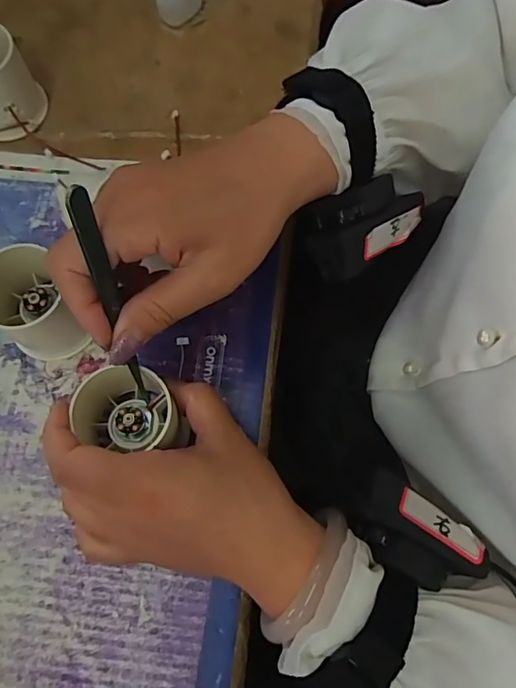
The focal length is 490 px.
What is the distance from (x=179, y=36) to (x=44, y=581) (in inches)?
15.22

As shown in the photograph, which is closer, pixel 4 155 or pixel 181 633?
pixel 181 633

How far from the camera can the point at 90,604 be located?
0.858ft

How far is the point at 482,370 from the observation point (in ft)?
0.744

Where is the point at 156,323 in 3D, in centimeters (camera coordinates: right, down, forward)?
(-4.6, -0.9, 22.0)

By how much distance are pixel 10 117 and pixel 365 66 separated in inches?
9.41

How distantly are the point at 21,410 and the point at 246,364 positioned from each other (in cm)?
13.9

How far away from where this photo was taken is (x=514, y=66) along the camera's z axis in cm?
27.9

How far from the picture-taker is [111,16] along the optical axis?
1.272ft

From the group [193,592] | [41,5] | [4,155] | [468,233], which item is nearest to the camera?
[468,233]

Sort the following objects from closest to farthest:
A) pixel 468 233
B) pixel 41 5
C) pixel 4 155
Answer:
pixel 468 233
pixel 4 155
pixel 41 5

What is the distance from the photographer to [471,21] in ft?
0.907

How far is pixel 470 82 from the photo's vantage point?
26.9cm

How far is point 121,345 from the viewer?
0.220 m

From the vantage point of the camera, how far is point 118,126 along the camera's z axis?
0.355 m

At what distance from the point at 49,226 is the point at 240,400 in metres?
0.177

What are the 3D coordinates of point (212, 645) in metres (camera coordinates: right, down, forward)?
(-0.024, 0.161, 0.254)

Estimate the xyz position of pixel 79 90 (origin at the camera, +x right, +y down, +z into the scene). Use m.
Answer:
(-0.130, -0.184, 0.364)

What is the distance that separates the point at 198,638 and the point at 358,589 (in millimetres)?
99

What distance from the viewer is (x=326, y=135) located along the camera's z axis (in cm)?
24.0

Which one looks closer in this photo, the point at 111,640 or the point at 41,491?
the point at 111,640

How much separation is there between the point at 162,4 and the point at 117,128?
3.88 inches

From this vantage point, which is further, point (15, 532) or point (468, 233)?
point (15, 532)
